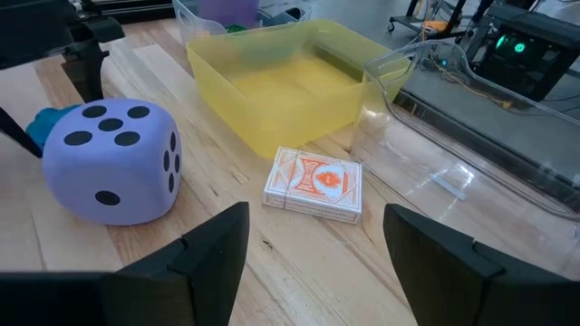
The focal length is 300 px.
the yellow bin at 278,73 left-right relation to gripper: left
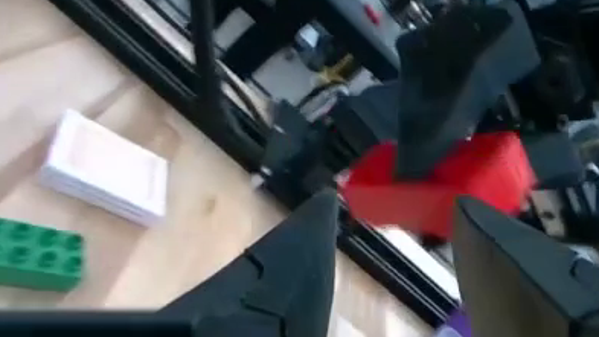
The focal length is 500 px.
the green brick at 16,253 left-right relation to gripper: left
